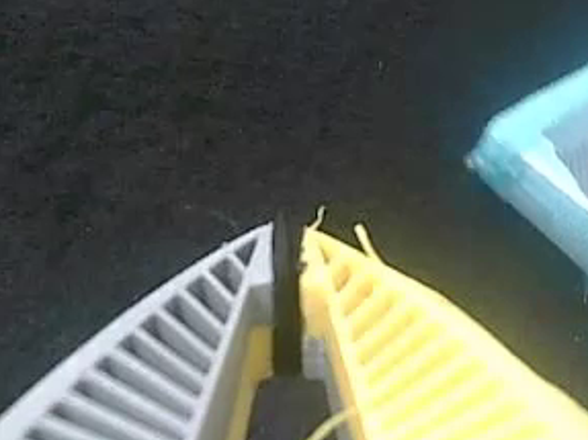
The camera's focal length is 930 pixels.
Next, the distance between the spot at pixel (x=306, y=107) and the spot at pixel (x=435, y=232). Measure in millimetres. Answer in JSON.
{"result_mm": 56}
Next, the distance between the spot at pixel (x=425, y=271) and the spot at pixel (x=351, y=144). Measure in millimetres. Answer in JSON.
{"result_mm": 46}
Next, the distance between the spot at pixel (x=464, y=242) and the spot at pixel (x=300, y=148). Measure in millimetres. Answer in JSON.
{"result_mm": 54}
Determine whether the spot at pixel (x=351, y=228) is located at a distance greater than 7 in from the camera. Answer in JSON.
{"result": true}
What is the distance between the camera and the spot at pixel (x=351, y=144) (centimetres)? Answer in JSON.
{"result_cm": 26.7}
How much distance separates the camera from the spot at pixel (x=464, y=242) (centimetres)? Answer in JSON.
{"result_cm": 25.0}
